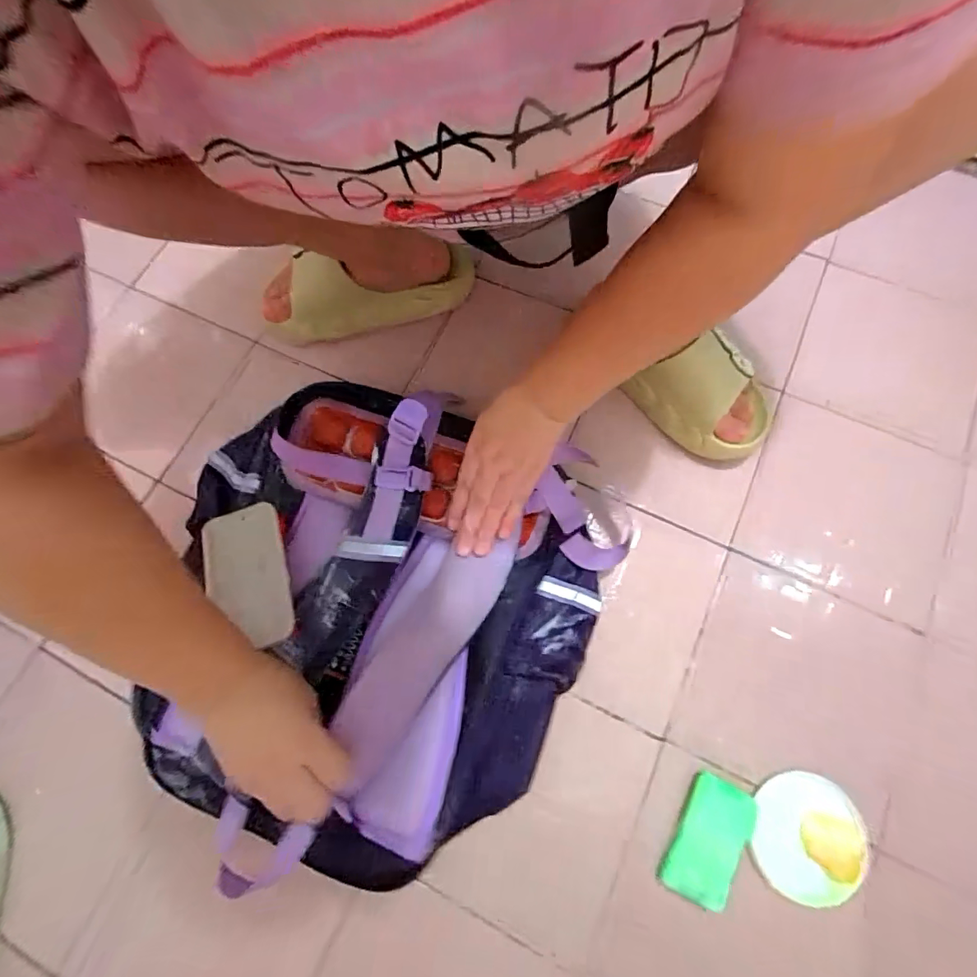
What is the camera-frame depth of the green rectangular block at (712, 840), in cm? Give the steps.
Edge pixels: (733, 782), (687, 899)
Real span parallel to the image plane ≈ 11.1 cm
Span in the image = √((733 − 687)² + (899 − 782)²) = 126 px
Focal length ≈ 460 px
Depth = focal length × real span / span in the image = 460 × 11.1 / 126 = 40.5 cm
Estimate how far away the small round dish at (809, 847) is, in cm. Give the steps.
Edge pixels: (809, 771), (810, 908)
Real span parallel to the image plane ≈ 12.2 cm
Span in the image = √((810 − 809)² + (908 − 771)²) = 137 px
Depth = focal length × real span / span in the image = 460 × 12.2 / 137 = 41.0 cm
